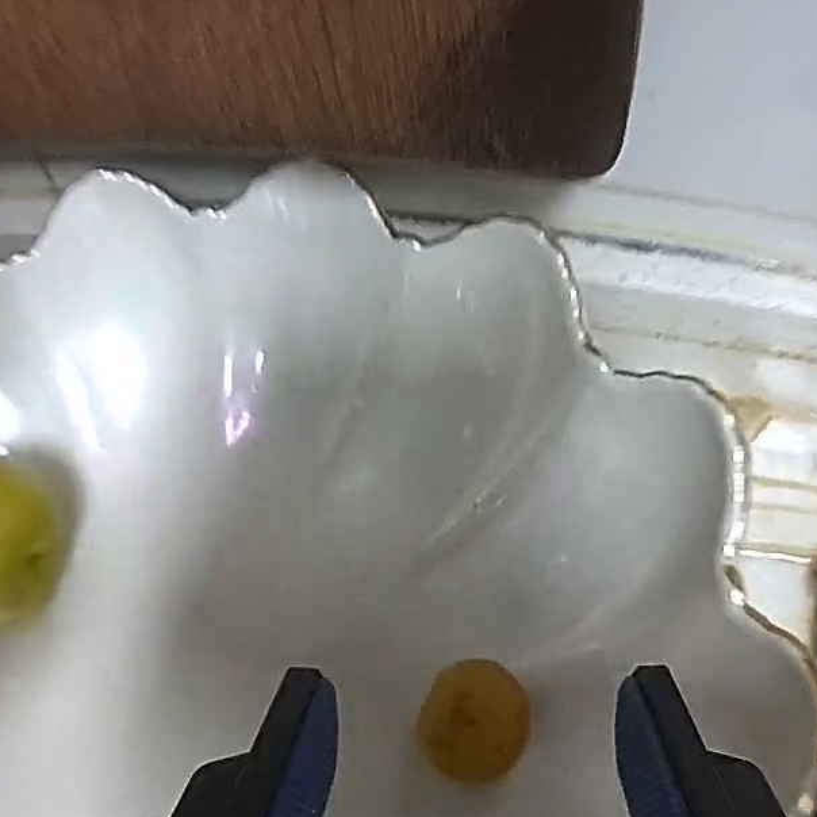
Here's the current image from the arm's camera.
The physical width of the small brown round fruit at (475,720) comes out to 1.0 inches.
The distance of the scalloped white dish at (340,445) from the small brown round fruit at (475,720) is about 3.4 inches.
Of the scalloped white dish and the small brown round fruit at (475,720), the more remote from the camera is the scalloped white dish.
